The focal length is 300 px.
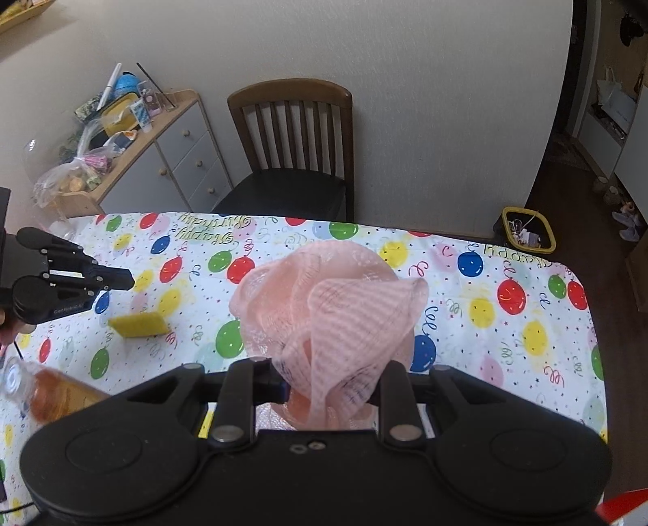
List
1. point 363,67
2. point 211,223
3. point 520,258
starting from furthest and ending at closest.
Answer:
point 363,67 > point 211,223 > point 520,258

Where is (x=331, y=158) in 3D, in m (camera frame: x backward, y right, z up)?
(-1.010, 0.028, 0.362)

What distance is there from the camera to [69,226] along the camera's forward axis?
0.544m

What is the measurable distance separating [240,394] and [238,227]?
0.425m

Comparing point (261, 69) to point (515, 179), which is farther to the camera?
point (515, 179)

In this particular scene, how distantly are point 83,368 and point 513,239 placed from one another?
50.03 inches

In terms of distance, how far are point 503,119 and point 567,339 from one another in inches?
33.03

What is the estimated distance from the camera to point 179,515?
0.101 ft

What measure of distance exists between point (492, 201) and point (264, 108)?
3.121 ft

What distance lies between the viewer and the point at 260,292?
0.416 feet

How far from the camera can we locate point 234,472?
4.4 cm

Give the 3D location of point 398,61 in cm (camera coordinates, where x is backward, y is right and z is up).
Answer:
(-75.9, 22.8, 61.8)

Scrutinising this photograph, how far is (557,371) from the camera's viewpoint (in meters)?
0.269

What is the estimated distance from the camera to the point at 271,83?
850 millimetres

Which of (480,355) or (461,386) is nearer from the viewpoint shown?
(461,386)

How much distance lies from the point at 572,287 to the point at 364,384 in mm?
425

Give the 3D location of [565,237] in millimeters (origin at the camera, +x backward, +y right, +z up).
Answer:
(-1282, 1345, 158)

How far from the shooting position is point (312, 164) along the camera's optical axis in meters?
1.080

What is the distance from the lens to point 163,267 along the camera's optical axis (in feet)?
1.446

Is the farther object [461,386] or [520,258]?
[520,258]

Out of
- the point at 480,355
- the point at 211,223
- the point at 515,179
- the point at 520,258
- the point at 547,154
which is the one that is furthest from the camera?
the point at 547,154

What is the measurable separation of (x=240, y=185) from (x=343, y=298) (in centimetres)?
104.9

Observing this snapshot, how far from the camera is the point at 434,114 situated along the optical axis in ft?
2.863
